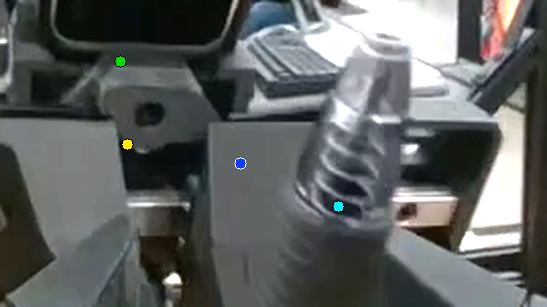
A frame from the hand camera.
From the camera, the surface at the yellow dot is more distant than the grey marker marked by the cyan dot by 0.07 m.
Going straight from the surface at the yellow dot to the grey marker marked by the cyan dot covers 0.08 m.
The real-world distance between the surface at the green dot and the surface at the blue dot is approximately 0.04 m.
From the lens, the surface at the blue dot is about 0.14 m away.
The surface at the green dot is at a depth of 0.16 m.
